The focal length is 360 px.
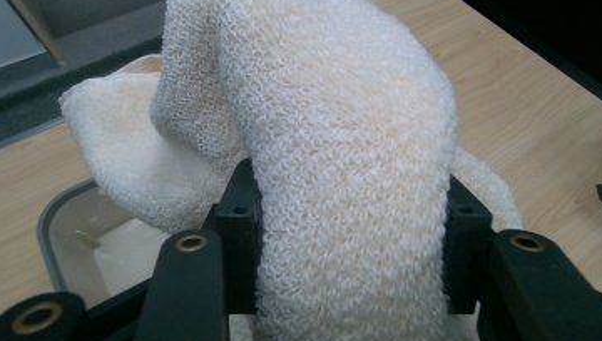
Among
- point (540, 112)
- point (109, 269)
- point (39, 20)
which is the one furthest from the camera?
point (39, 20)

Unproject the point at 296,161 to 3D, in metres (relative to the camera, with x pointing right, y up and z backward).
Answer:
(-0.001, 0.002, -0.080)

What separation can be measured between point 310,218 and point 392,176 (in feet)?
0.064

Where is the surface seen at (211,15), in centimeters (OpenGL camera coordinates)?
(-2.2, 3.8, -8.9)

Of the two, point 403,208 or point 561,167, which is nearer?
point 403,208

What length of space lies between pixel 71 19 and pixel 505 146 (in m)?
1.681

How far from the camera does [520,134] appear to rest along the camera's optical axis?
0.499 meters

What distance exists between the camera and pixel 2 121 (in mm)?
1220

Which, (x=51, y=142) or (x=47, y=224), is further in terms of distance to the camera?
(x=51, y=142)

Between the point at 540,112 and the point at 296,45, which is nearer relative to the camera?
the point at 296,45

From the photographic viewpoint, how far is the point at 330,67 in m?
0.083

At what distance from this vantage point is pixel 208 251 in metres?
0.069

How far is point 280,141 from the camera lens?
82 mm

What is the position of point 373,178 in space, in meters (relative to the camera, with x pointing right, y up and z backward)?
(0.015, -0.002, -0.077)

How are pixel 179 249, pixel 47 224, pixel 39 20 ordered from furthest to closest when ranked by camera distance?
1. pixel 39 20
2. pixel 47 224
3. pixel 179 249

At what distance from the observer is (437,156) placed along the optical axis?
0.081 m

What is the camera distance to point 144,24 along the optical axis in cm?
146.6

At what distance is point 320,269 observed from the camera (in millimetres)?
75

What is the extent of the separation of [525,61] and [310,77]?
0.621 meters

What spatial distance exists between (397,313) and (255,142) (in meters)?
0.048

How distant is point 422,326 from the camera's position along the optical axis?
0.250 ft

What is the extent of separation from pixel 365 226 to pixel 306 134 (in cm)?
2.3

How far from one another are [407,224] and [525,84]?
584 mm
